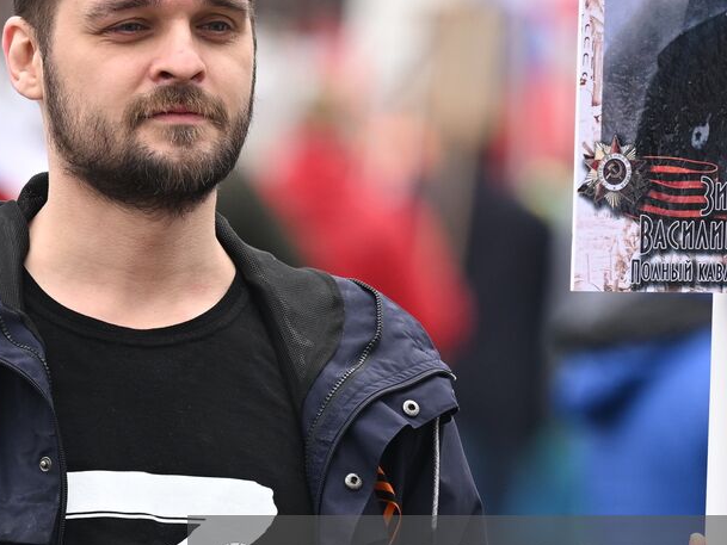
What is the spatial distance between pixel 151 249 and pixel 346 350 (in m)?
0.30

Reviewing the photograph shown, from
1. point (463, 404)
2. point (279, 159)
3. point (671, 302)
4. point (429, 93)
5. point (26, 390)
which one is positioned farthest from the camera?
point (279, 159)

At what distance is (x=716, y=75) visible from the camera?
20.6 ft

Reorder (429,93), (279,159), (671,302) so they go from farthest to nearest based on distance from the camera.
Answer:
(279,159)
(429,93)
(671,302)

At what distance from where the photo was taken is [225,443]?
6192 mm

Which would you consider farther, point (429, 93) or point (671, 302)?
point (429, 93)

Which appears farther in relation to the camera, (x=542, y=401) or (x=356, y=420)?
(x=542, y=401)

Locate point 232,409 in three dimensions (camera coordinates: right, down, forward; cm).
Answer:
(-17, 18, 625)

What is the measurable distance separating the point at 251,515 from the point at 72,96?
61cm

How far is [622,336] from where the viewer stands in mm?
10702

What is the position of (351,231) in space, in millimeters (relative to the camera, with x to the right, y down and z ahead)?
(-46, -158, 18682)

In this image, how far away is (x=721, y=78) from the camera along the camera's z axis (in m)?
6.30

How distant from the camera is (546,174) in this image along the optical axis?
25.3m

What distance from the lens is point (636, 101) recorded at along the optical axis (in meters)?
6.23

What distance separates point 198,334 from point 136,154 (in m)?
0.33

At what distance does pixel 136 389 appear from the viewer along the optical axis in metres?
6.21

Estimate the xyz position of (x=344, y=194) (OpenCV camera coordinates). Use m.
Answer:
(-0.08, -0.33, 20.52)

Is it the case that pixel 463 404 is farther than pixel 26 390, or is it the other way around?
pixel 463 404

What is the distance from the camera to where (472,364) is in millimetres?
17844

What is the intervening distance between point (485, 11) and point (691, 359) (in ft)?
35.3

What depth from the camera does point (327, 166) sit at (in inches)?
851

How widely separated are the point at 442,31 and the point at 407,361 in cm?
1443

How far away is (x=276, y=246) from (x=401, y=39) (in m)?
20.5
